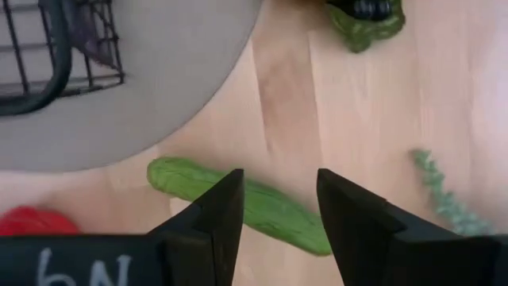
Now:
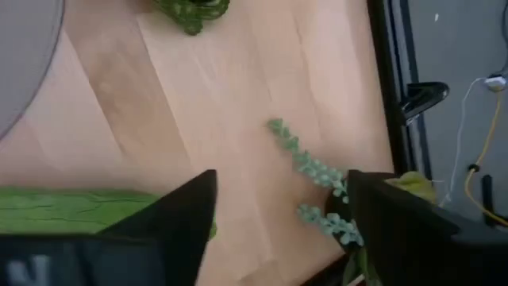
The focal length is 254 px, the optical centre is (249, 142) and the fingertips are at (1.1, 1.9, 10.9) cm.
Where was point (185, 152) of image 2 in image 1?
[321, 163]
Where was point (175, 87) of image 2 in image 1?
[328, 101]
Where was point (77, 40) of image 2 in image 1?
[257, 48]
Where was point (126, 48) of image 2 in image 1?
[293, 59]
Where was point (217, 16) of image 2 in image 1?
[387, 36]
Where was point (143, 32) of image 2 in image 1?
[311, 47]
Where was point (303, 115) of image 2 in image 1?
[455, 151]
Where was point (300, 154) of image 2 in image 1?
[442, 193]
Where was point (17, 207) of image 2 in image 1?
[193, 178]
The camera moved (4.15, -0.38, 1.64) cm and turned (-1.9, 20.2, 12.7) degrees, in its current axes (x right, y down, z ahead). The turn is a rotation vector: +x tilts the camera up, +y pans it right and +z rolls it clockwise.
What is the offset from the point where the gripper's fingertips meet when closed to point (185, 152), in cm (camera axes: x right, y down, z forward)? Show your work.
In image 1: (321, 163)
Lens distortion: small
Corrected for the turn = (321, 163) rotated by (1.9, -20.2, -12.7) degrees = (232, 148)
Parallax in x = 232 − 185 = 47 px
Pixels from centre = 232 − 249 = -17 px
Depth = (focal length × move right − pixels from centre × move ahead) ÷ parallax = (254 × 4.15 − (-17) × 1.64) ÷ 47 = (1054.1 − (-27.88)) ÷ 47 = 1081.98 ÷ 47 = 23.0 cm
Right of the camera = (x − centre x) × depth ÷ focal length = (185 − 249) × 23.0 ÷ 254 = -5.8 cm
Down from the camera = (y − centre y) × depth ÷ focal length = (152 − 142) × 23.0 ÷ 254 = 0.9 cm
Offset = (right, down, depth) − fingertips = (-5.8, 0.9, 23.0) − (1.1, 1.9, 10.9) = (-6.9, -1.0, 12.1) cm
Is that point where the fingertips would close? no
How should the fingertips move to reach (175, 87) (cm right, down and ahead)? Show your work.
In image 1: (328, 101)
Lens distortion: small
Corrected for the turn = (328, 101) rotated by (1.9, -20.2, -12.7) degrees = (226, 88)
Parallax in x = 226 − 175 = 51 px
Pixels from centre = 226 − 249 = -23 px
Depth = (focal length × move right − pixels from centre × move ahead) ÷ parallax = (254 × 4.15 − (-23) × 1.64) ÷ 51 = (1054.1 − (-37.72)) ÷ 51 = 1091.82 ÷ 51 = 21.4 cm
Right of the camera = (x − centre x) × depth ÷ focal length = (175 − 249) × 21.4 ÷ 254 = -6.2 cm
Down from the camera = (y − centre y) × depth ÷ focal length = (87 − 142) × 21.4 ÷ 254 = -4.6 cm
Offset = (right, down, depth) − fingertips = (-6.2, -4.6, 21.4) − (1.1, 1.9, 10.9) = (-7.3, -6.5, 10.5) cm
Is that point where the fingertips would close? no
